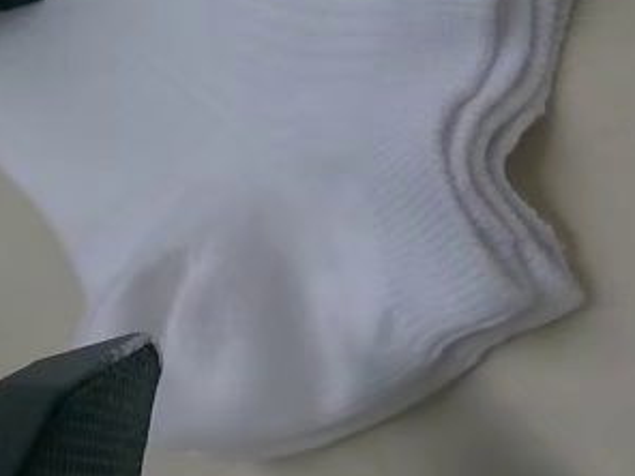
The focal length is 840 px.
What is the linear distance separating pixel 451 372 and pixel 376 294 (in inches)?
0.66

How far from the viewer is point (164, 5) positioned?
18.6 cm

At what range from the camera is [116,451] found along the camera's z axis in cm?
8.7

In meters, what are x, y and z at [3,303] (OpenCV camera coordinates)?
(-0.073, 0.015, 0.199)

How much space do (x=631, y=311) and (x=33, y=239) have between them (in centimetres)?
14.0

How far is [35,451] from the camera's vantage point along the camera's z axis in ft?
0.223

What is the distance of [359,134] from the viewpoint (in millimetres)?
138

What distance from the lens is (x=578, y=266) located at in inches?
4.56

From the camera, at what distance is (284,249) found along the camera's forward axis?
5.55 inches

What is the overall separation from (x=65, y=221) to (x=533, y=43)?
0.111 meters

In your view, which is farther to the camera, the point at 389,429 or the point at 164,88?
the point at 164,88

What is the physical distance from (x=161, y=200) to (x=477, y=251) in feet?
0.233

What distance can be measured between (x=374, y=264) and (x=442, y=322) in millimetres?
15

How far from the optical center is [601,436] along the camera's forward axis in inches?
4.28

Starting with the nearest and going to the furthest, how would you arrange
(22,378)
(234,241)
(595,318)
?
(22,378), (595,318), (234,241)

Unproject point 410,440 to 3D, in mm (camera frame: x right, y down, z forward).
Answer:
(14, 31, 125)

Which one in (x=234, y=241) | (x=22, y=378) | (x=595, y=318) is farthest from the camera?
(x=234, y=241)

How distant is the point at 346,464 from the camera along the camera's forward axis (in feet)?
0.427

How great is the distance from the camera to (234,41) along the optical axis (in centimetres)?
16.6

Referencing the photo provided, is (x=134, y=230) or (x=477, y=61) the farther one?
(x=134, y=230)

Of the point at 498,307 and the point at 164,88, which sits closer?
the point at 498,307

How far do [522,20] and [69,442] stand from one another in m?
0.092

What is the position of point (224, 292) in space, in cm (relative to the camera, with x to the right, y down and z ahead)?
(-1.6, 1.0, 14.5)
